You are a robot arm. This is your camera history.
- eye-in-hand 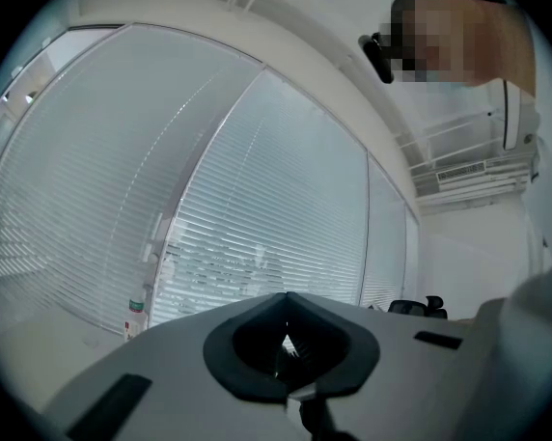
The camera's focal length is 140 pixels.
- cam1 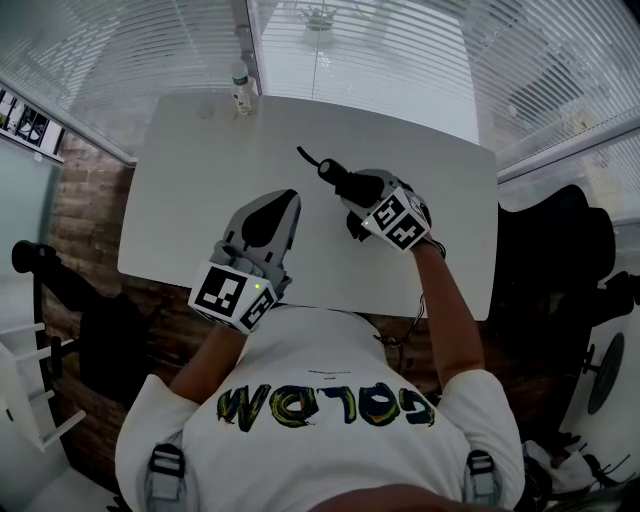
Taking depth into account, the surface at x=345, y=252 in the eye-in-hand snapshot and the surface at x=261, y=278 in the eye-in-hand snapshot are 546 millimetres apart.
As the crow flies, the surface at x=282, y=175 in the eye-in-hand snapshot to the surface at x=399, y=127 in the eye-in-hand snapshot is 2754 millimetres.
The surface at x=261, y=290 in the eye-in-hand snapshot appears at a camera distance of 536 millimetres.
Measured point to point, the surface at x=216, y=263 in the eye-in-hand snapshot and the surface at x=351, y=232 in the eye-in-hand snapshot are 806 millimetres apart.
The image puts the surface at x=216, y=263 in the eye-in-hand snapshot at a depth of 481 millimetres.
